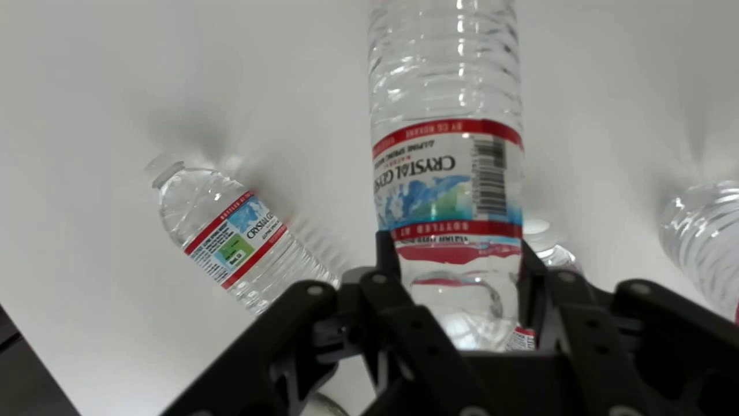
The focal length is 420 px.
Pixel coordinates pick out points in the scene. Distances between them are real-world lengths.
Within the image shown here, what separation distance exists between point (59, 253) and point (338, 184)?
29.6 centimetres

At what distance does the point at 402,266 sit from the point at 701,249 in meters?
0.170

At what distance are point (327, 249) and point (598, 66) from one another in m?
0.228

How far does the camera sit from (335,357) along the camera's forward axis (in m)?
0.120

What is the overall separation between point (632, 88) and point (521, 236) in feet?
0.519

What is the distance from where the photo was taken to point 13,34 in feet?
1.045

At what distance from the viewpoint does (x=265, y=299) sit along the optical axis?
11.88 inches

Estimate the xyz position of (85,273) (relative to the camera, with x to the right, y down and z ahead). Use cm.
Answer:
(-27.9, 6.0, 41.2)

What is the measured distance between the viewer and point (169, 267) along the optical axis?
0.387 meters

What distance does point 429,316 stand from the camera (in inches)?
3.94

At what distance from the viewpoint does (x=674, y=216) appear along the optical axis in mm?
259

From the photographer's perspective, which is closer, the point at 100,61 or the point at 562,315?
the point at 562,315

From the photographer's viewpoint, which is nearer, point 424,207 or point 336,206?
point 424,207

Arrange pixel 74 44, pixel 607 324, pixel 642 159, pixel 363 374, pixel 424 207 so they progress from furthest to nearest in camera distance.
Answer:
pixel 363 374
pixel 74 44
pixel 642 159
pixel 424 207
pixel 607 324

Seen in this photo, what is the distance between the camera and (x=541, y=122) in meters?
0.273

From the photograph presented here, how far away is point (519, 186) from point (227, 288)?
223mm

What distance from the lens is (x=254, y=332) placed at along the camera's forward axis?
101 mm

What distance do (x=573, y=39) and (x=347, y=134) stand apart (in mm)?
153

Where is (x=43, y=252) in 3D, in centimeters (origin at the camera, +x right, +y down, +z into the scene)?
(-31.9, 4.0, 41.1)

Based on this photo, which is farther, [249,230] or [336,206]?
[336,206]

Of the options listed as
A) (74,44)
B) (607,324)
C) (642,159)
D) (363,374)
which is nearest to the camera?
(607,324)

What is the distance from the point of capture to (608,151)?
0.893 ft

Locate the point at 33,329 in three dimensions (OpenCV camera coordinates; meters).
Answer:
(-0.372, 0.130, 0.465)
